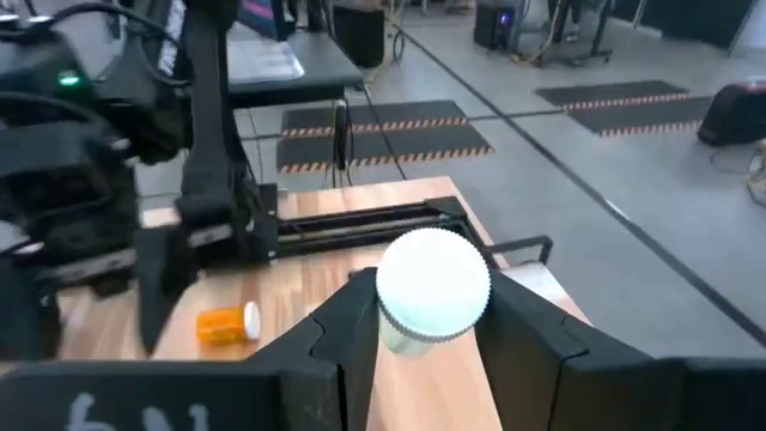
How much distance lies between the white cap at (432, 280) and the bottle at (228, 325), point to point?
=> about 17.8 inches
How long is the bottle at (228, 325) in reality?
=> about 2.9 inches
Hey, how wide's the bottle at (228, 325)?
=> about 1.8 inches
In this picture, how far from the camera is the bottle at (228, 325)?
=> about 18.5 inches
